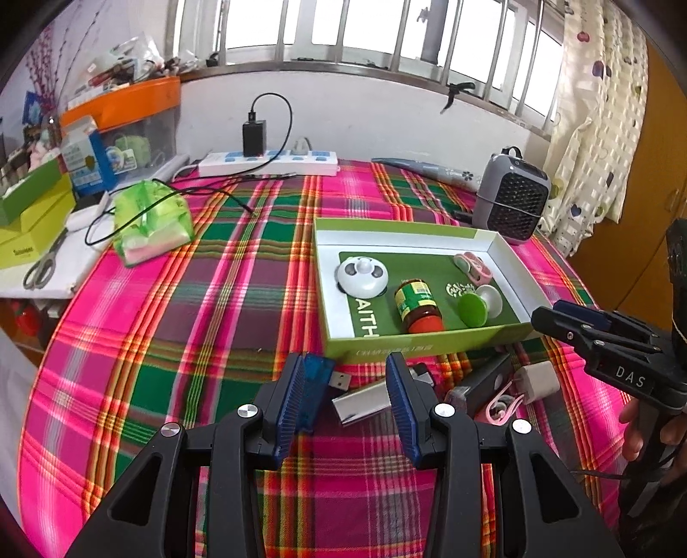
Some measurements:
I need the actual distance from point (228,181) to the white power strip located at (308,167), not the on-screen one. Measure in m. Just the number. 0.139
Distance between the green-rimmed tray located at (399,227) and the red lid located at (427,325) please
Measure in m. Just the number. 0.130
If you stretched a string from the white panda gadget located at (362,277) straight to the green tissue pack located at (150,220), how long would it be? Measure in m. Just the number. 0.232
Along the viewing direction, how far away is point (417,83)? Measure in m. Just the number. 0.483
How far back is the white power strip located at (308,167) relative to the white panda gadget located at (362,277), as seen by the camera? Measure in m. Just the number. 0.186
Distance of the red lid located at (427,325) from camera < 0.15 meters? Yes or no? No
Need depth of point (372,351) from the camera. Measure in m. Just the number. 0.179
